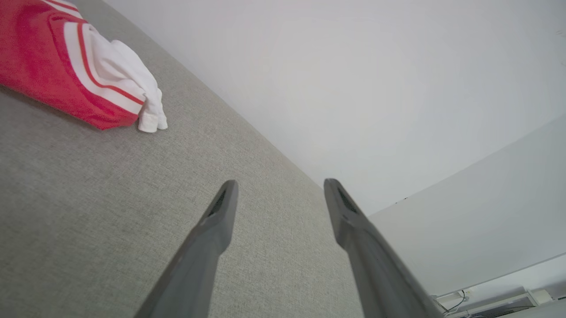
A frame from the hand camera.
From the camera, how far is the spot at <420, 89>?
about 52.7 cm
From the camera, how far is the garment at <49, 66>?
about 14.4 cm
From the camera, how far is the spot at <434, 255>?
about 96.1 cm
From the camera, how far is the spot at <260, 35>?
about 46.5 cm
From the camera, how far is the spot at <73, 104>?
about 15.5 cm
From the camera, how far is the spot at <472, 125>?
about 58.3 cm
